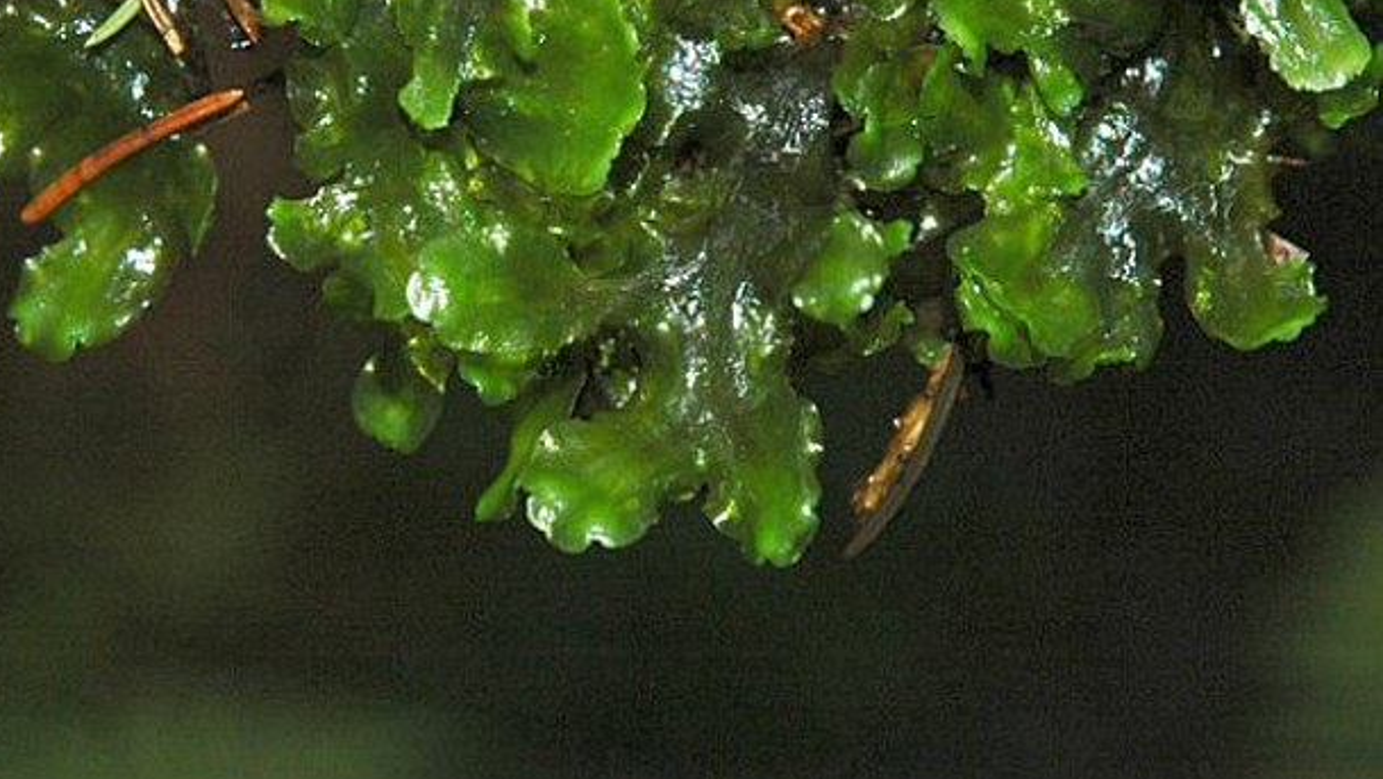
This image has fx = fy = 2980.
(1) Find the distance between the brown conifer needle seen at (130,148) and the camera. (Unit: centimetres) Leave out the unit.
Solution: 16.8
